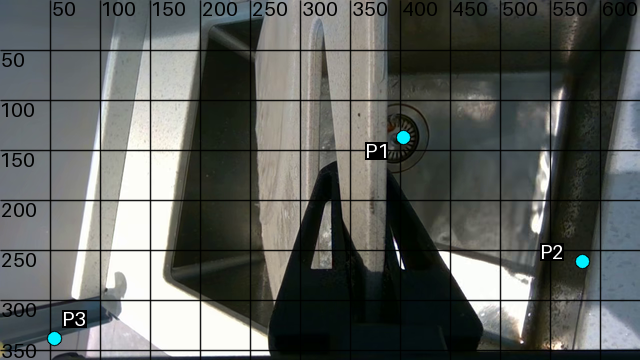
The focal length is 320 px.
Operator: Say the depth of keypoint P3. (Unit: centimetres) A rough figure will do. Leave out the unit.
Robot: 59
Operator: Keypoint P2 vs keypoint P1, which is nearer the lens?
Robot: keypoint P2
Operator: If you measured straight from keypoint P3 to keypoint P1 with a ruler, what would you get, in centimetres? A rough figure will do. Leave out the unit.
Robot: 72
